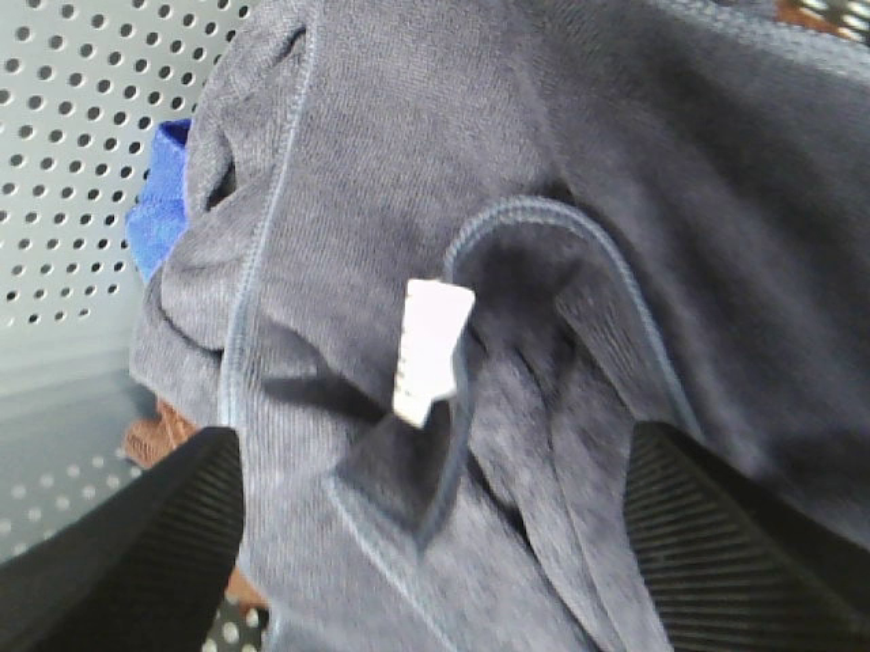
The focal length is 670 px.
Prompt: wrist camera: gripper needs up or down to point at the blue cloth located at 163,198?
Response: up

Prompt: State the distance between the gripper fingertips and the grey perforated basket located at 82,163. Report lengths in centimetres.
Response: 18.9 centimeters

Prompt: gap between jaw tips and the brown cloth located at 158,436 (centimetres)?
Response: 15.3 centimeters

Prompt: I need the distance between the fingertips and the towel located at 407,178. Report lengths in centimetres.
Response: 10.4 centimeters

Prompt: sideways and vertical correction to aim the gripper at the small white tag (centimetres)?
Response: left by 0.0 centimeters, up by 1.7 centimeters

